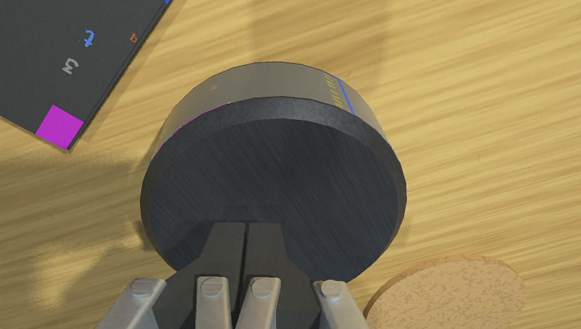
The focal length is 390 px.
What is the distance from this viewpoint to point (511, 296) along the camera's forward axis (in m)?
0.207

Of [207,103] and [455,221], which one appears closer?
[207,103]

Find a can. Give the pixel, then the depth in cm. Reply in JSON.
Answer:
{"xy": [276, 170], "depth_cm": 11.2}

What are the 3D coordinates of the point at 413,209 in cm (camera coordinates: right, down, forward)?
(5.4, 2.0, 17.2)

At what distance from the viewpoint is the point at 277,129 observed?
105mm

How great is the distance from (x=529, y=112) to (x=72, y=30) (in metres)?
0.156

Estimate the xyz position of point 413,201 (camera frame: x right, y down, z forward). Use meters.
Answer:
(0.053, 0.016, 0.170)

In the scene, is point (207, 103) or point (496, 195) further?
point (496, 195)

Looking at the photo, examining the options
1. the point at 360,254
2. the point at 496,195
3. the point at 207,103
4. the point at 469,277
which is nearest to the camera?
the point at 207,103

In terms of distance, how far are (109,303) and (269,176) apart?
0.132 m

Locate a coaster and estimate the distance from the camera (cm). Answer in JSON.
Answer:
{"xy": [449, 295], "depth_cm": 20.3}

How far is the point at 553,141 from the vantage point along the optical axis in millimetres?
157

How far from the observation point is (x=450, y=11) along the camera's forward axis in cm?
12.5

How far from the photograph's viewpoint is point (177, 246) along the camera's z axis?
0.414 feet

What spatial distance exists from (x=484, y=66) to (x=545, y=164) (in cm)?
5.8

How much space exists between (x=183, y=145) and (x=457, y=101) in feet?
0.323

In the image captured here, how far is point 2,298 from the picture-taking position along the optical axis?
0.186 meters

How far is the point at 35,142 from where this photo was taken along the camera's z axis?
0.141 metres

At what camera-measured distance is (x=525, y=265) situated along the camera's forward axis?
0.655 ft
